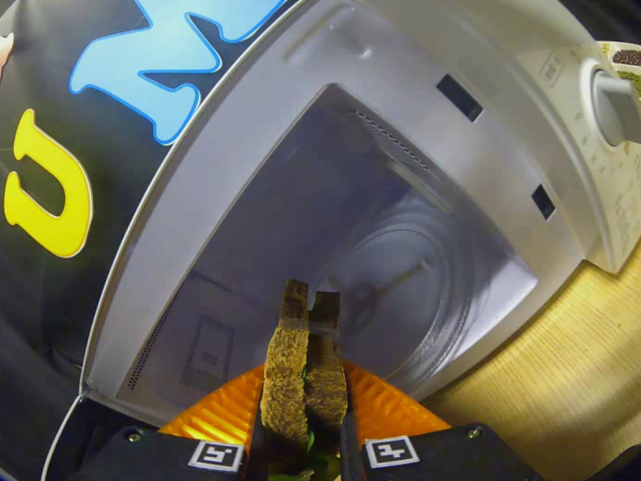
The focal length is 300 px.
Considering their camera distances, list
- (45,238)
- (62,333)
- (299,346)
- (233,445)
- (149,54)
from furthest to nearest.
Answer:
1. (62,333)
2. (45,238)
3. (149,54)
4. (299,346)
5. (233,445)

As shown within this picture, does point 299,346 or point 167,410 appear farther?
point 167,410

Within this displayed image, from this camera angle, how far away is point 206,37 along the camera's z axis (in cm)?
31.6

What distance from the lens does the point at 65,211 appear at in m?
0.434

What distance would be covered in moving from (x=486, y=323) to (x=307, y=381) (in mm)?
120

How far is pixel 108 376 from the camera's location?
0.135 m

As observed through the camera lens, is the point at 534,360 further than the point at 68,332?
No

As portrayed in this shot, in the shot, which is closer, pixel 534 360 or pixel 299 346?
pixel 299 346

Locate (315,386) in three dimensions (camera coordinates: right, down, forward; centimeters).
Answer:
(-0.1, 6.3, 10.1)

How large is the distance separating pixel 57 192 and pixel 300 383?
0.619 m

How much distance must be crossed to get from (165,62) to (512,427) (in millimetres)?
599

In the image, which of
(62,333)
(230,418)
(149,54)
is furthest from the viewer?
(62,333)

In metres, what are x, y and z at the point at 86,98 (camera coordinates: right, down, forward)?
(-0.392, -0.282, 0.339)

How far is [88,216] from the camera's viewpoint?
0.444 m

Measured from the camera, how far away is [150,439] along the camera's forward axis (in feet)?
0.186

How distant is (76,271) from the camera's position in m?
0.489

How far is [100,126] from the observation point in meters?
0.371

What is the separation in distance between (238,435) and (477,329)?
0.495 feet

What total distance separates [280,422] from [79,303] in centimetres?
69.9

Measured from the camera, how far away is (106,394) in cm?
14.2

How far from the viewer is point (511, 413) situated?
133 millimetres

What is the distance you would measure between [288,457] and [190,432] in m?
0.036

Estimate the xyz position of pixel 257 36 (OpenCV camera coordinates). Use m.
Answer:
(-0.084, -0.331, 0.323)
